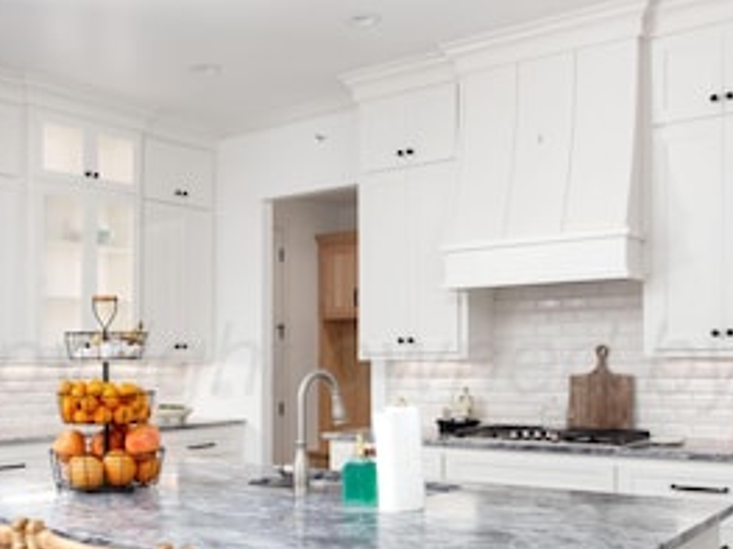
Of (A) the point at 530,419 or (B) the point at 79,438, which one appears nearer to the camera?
(B) the point at 79,438

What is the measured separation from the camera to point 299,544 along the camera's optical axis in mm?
2055

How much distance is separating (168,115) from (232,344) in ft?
5.41

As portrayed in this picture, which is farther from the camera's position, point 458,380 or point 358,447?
point 458,380

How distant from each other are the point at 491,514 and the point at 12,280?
377 cm

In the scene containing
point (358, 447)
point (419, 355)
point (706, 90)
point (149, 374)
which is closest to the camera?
point (358, 447)

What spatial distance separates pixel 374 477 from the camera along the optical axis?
2.63 meters

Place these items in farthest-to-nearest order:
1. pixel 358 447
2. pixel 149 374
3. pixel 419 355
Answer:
1. pixel 149 374
2. pixel 419 355
3. pixel 358 447

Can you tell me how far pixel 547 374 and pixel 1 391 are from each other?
10.7 feet

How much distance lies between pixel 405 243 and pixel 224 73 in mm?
1459

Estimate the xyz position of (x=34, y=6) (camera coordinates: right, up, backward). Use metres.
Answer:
(-1.59, 1.27, -4.43)

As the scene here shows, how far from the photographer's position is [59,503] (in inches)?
104

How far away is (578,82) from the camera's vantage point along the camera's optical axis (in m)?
4.85

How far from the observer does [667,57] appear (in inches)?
185

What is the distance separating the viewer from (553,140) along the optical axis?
4.89m

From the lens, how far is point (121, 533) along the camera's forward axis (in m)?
2.18

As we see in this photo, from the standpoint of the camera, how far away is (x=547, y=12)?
188 inches

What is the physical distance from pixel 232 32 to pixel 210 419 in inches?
112

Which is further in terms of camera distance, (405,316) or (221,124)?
(221,124)

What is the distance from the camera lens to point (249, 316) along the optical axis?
21.5 ft

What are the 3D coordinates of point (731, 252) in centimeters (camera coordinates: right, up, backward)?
(165, 8, -447)

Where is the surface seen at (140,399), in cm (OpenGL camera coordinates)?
(-73, -41, -290)

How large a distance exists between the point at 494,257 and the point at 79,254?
2.60 metres
